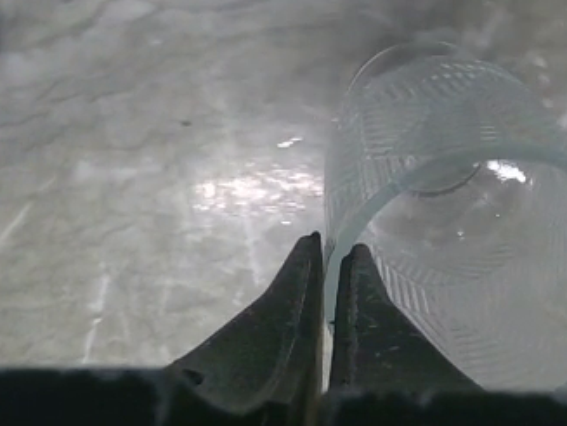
(1) Tell me how far into the scene the spot at pixel <260, 352> sits, measured from the camera. Give it in millimetres. Just the number.
Solution: 87
(2) Is it more than 400 mm from the camera to the spot at pixel <30, 193>? Answer yes or no.
Solution: no
(3) Of the two, the spot at pixel <208, 205> and the spot at pixel <387, 229>, which is closest to the camera?
Solution: spot at pixel <387, 229>
(4) Checking: how far is the spot at pixel <472, 234> from my camera right now (millimetres)? Just the number.
Solution: 220
(5) What is the distance between the camera and the spot at pixel <214, 134> (millimetres)? Just the number.
Solution: 253
(6) the camera and the spot at pixel <23, 19> less than 600 mm apart? Answer yes or no.
Solution: yes
(7) Give an estimate of the distance between the spot at pixel <30, 193> and the spot at pixel <387, 229>. Give it in millimetres. Just the number.
Solution: 138
